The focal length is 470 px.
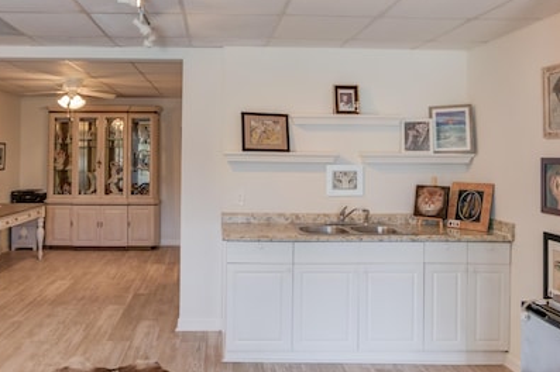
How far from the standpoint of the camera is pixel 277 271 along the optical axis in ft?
11.2

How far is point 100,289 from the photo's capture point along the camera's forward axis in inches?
199

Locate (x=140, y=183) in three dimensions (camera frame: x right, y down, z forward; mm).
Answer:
(-2160, -34, 7122)

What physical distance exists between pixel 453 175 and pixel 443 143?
31 cm

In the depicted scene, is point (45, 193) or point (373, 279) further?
point (45, 193)

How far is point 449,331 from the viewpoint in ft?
11.8

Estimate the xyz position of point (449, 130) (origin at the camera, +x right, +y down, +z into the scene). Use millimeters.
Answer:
(1364, -464, 4025)

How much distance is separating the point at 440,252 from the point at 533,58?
1449 millimetres

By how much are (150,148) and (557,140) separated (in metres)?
5.42

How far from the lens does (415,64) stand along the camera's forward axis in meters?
4.09

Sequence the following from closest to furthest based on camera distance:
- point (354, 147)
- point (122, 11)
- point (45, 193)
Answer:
point (122, 11) → point (354, 147) → point (45, 193)

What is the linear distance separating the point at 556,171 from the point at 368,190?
138 cm

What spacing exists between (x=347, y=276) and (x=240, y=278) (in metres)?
0.76

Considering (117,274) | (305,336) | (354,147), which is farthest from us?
(117,274)

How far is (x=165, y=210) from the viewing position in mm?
7523

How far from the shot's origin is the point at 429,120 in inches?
160

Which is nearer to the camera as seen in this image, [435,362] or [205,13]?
[205,13]

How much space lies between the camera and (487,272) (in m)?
3.61

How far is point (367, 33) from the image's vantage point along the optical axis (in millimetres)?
3471

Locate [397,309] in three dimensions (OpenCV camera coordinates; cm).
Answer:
(82, 87, 355)

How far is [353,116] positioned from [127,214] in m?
4.36

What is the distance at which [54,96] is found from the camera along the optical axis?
7.07 m

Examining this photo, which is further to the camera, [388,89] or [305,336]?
[388,89]
